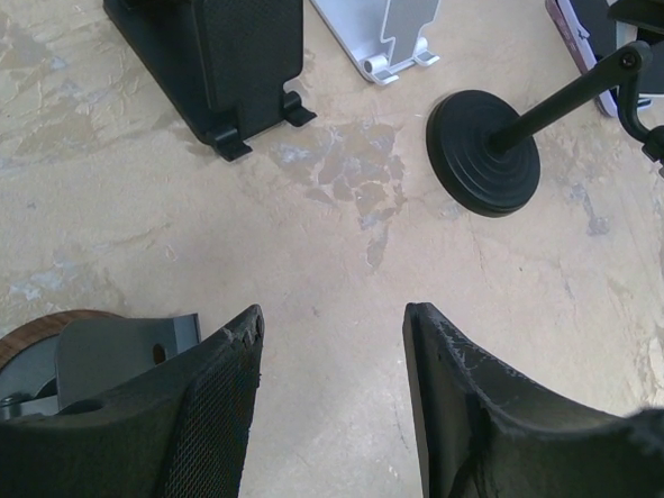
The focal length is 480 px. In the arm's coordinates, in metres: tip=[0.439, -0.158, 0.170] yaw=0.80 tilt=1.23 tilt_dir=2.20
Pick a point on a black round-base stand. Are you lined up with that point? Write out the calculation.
Black round-base stand: at (489, 178)
Spot straight below the gripper: (241, 362)
Gap right in the image ≈ 0.180 m
Gap up in the image ≈ 0.150 m
Image right, in the arm's axes = (cos(yaw), sin(yaw)) = (cos(0.80), sin(0.80)) = (0.697, 0.717)
Image up, in the arm's axes = (-sin(yaw), cos(yaw)) = (-0.717, 0.697)
Move = gap right × image right + gap up × image up = 0.180 × (0.697, 0.717) + 0.150 × (-0.717, 0.697) = (0.018, 0.234) m
Goal = tip + move = (0.439, -0.158) + (0.018, 0.234) = (0.457, 0.076) m
Distance to move = √(0.018² + 0.234²) = 0.235 m
Lined up (within 0.02 m)? 0.235 ≥ 0.02, so no
